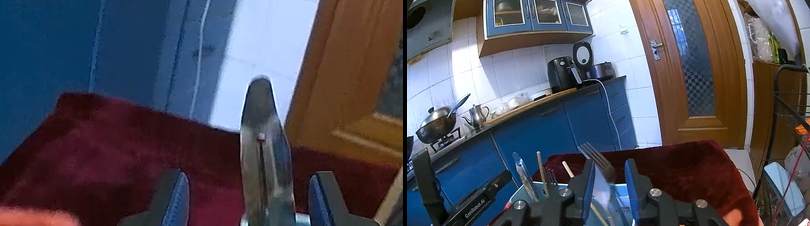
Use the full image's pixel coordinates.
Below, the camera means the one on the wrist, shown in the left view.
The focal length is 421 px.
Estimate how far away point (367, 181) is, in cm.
42.9
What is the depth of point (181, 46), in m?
1.19
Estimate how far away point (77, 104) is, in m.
0.43
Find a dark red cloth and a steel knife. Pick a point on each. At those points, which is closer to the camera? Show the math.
Dark red cloth: pixel (99, 151), depth ≈ 35.4 cm
Steel knife: pixel (265, 178), depth ≈ 15.6 cm
Compare the depths: 15.6 < 35.4
Closer: steel knife
